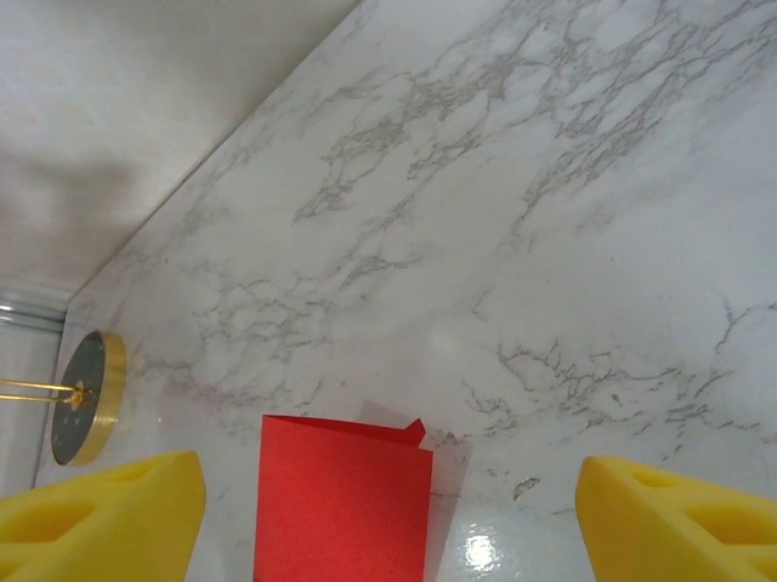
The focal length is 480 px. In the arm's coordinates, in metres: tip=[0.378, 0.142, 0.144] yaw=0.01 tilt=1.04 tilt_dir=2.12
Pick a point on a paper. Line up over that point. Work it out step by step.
Paper: at (344, 496)
Spot straight below the gripper: (616, 488)
Offset right in the picture ≈ -0.107 m
Offset up in the picture ≈ -0.003 m
Picture right, in the arm's axes = (cos(yaw), sin(yaw)) = (cos(0.01), sin(0.01)) = (1.000, 0.010)
Picture up, in the arm's axes = (-sin(yaw), cos(yaw)) = (-0.010, 1.000)
Move = offset right · picture right + offset up · picture up = -0.107 · (1.000, 0.010) + (-0.003) · (-0.010, 1.000) = (-0.107, -0.004) m
New position = tip + move = (0.378, 0.142) + (-0.107, -0.004) = (0.271, 0.138) m
Distance to move = √((-0.107)² + (-0.004)²) = 0.107 m
Lined up before the move (within 0.02 m)? 0.107 ≥ 0.02, so no
